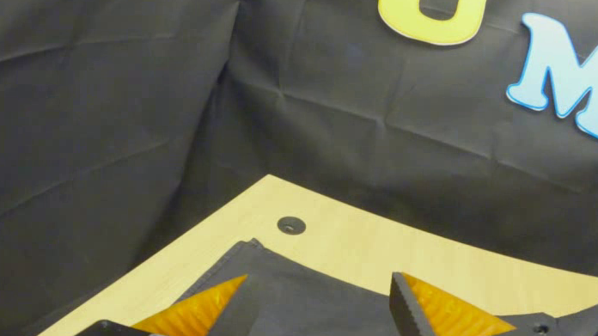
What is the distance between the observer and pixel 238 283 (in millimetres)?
126

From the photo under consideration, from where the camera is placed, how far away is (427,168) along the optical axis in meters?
0.577

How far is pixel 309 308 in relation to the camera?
344mm

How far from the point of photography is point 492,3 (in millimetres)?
379

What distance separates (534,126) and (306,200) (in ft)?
1.827

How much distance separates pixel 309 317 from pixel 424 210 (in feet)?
1.398

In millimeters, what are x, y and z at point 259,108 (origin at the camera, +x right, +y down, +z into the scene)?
(-104, -176, 701)

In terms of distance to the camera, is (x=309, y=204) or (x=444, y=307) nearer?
(x=444, y=307)

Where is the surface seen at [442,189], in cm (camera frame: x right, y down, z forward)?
(33.5, 5.8, 57.9)

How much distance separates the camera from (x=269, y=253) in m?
0.436

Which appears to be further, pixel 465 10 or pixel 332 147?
pixel 332 147

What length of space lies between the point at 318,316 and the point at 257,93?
593 millimetres

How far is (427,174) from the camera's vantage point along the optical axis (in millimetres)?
582

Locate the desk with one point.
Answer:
(373, 254)

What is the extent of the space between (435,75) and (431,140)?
164 millimetres

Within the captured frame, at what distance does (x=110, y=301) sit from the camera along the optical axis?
287 mm

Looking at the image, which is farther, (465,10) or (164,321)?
(465,10)

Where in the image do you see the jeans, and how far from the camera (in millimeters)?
(320, 332), 307 millimeters

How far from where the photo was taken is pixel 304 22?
56.8 cm
